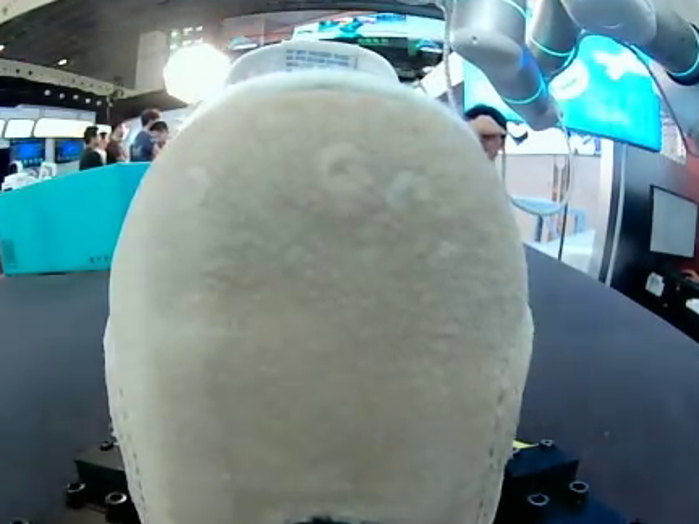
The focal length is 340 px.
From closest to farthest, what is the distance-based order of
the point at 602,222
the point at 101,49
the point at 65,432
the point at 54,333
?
the point at 65,432, the point at 54,333, the point at 602,222, the point at 101,49

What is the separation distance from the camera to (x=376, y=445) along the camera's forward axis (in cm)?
4.3

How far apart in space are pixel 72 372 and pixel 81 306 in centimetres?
13.6

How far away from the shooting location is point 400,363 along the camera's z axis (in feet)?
0.145

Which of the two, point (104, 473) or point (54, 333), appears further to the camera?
point (54, 333)

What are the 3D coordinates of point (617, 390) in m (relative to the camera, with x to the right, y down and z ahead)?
(0.179, 0.078, 0.163)

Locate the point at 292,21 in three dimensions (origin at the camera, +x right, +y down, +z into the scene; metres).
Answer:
(-0.920, -4.292, 4.917)

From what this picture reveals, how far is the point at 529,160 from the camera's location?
3702 millimetres

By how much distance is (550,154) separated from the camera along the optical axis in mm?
3294

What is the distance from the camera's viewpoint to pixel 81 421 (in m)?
0.122

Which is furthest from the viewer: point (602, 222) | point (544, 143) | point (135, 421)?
point (544, 143)

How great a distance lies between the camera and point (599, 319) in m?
0.274

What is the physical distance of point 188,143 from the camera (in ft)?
0.145

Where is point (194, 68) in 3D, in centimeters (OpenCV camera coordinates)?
(-207.8, -277.1, 388.9)

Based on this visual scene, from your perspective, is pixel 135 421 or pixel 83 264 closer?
pixel 135 421

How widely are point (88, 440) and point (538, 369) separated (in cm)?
26.4

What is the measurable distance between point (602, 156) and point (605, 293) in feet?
5.384

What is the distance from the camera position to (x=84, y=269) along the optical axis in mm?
366

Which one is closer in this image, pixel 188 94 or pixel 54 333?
pixel 54 333

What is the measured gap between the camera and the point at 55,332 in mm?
206

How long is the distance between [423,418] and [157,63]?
23.393 feet

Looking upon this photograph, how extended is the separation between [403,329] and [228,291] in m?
0.024

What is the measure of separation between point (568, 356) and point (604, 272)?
168.8 centimetres
